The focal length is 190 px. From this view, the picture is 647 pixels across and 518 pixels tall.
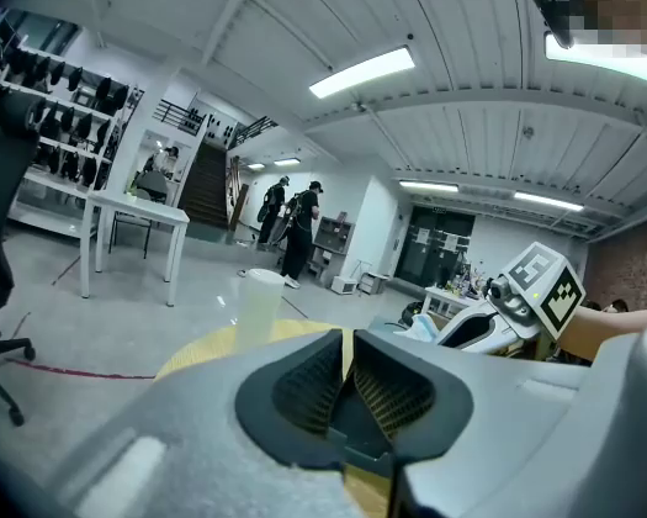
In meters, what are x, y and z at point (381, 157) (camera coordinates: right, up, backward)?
(1.220, 2.196, -3.524)

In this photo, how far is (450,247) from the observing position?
4.223 metres

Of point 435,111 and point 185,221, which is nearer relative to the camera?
point 185,221

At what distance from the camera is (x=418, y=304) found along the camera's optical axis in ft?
8.354

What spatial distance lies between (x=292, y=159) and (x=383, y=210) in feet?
8.848

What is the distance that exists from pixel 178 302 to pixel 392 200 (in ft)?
14.455

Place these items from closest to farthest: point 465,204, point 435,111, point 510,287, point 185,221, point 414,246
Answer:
point 510,287 < point 185,221 < point 435,111 < point 465,204 < point 414,246

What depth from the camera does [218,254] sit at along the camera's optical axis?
2.998 meters

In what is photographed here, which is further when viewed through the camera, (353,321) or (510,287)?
(353,321)

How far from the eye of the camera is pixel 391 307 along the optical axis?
11.133 feet

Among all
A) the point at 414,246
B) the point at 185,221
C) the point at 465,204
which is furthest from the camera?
the point at 414,246

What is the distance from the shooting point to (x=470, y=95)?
1.143m

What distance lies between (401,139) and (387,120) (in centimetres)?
56.6

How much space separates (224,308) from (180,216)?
38.10 inches

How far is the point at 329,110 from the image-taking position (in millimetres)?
2529

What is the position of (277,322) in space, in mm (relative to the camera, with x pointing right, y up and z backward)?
(-127, -176, -506)

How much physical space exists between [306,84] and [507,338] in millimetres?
3268

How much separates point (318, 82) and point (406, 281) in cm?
487.6

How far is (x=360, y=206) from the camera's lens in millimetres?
3569

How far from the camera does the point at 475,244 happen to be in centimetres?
387.6

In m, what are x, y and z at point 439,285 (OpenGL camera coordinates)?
(1.391, -0.348, -2.001)

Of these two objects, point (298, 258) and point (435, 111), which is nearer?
point (435, 111)

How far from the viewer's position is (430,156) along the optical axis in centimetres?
280.9
